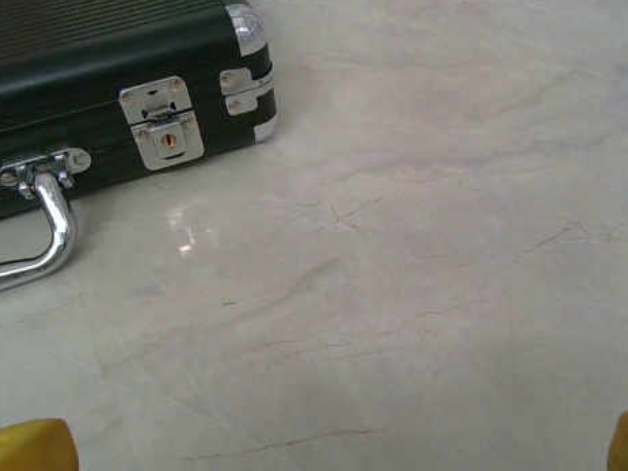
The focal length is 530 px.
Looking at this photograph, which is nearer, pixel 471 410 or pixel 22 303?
pixel 471 410

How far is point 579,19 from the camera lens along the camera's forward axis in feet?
1.075

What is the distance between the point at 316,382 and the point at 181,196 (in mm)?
112

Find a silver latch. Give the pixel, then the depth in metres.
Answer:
(163, 136), 0.230 metres

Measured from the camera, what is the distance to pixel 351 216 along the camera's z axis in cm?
22.9

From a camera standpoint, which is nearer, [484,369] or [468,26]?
[484,369]

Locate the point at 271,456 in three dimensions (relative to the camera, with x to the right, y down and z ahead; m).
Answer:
(-0.013, 0.068, 0.163)

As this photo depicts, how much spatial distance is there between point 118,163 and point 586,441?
0.206 meters

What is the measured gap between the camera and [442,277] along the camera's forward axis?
204 mm

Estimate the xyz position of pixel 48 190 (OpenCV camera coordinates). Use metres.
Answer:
(-0.105, -0.018, 0.213)

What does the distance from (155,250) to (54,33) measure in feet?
0.314

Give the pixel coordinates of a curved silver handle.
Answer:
[3, 277]

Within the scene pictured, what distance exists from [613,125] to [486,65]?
78mm

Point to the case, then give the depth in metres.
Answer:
(54, 26), 0.222 metres

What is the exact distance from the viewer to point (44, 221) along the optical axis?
23.5 centimetres

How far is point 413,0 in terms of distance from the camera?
14.11 inches

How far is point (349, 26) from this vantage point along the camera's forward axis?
34.0 centimetres

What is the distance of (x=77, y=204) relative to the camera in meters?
0.244

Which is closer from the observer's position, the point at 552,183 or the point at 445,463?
the point at 445,463

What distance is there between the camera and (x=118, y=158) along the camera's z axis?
231 mm
